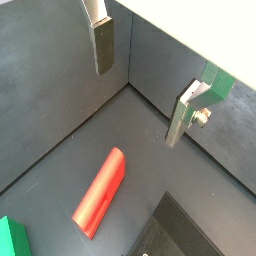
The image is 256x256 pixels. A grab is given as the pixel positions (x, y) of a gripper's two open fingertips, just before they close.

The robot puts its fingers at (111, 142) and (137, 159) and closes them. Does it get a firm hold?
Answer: No

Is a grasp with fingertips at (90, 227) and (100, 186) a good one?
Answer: No

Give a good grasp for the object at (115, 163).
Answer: [[91, 182], [115, 203]]

